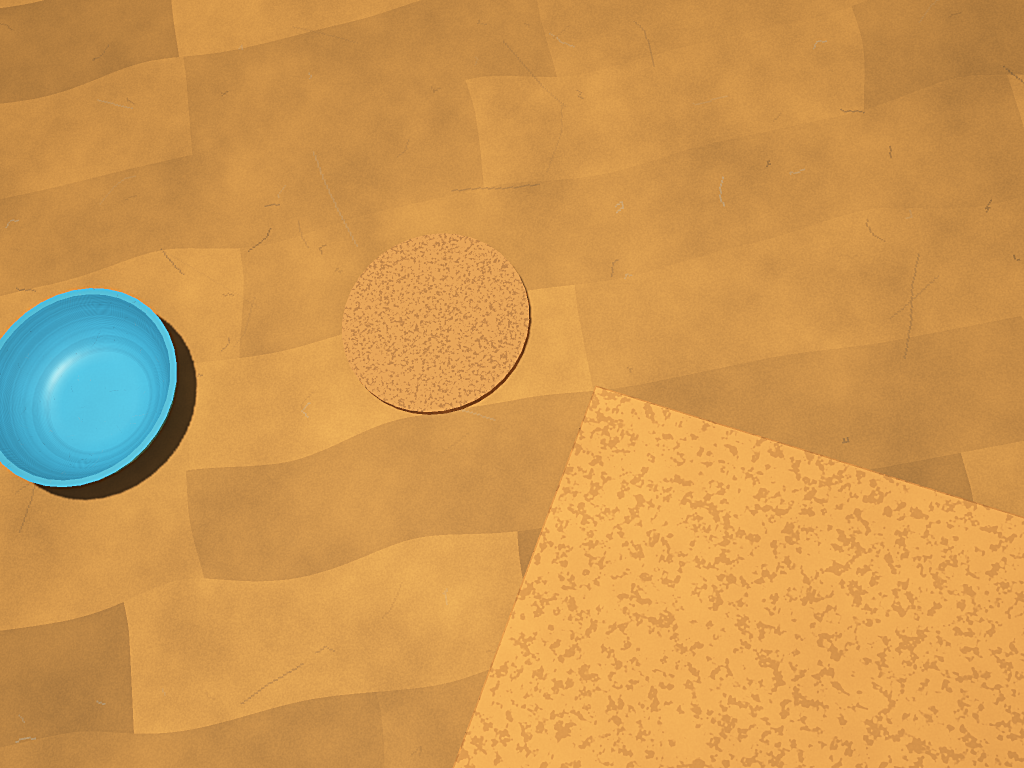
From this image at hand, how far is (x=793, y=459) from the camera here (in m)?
0.531

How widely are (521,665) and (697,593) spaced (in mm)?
73

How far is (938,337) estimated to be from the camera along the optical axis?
1.870 feet

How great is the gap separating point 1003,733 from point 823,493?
0.107 metres

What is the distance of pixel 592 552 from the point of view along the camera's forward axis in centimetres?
53.2

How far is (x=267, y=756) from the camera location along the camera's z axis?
559 mm

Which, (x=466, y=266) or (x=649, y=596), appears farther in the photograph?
(x=466, y=266)

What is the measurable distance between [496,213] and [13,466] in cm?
24.1

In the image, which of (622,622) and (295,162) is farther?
(295,162)

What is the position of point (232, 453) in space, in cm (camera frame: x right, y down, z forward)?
(-12.4, 3.1, 60.5)

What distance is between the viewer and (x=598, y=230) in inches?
24.08

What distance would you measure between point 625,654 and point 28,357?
0.306 metres

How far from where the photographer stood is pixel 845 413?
0.566m

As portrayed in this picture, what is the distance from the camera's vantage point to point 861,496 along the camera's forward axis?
1.712ft

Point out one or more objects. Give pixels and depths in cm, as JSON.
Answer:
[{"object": "coaster", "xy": [436, 324], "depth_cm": 60.5}]

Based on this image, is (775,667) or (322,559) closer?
(775,667)

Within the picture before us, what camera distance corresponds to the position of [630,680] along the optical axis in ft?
1.685

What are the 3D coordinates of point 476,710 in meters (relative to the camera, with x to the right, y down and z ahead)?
(-0.014, 0.125, 0.519)
